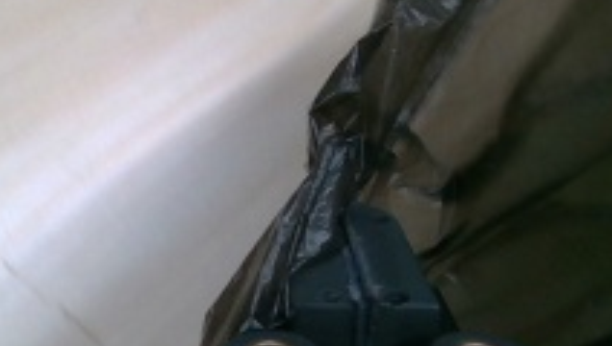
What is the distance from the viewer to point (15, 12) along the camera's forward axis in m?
0.277

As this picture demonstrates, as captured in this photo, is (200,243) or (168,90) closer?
(200,243)

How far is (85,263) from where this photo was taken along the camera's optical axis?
0.219 metres

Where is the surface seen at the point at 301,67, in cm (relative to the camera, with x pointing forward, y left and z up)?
(31.1, 0.3, 5.1)

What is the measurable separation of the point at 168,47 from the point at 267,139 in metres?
0.065

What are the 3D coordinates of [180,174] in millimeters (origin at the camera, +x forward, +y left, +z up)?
(253, 51, -1)

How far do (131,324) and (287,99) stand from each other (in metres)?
0.131

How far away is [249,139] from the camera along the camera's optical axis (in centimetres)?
27.5

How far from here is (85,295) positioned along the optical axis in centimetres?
21.2

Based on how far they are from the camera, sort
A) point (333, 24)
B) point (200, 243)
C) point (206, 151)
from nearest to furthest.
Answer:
point (200, 243)
point (206, 151)
point (333, 24)

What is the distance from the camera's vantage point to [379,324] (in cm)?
8.0

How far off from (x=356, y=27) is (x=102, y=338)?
0.214 m

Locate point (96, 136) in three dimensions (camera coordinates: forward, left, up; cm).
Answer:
(25.2, 8.5, 1.4)

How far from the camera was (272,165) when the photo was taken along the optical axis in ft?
0.886

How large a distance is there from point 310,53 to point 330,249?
0.232m

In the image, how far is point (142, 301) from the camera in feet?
0.712

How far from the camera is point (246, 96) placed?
0.289 m

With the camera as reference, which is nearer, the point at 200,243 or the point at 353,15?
the point at 200,243

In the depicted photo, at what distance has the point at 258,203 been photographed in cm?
25.7

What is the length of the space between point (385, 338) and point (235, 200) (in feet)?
0.583

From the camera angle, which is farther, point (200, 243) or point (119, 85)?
point (119, 85)

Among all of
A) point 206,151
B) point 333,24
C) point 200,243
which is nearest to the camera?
point 200,243

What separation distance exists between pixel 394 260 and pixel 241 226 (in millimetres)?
160
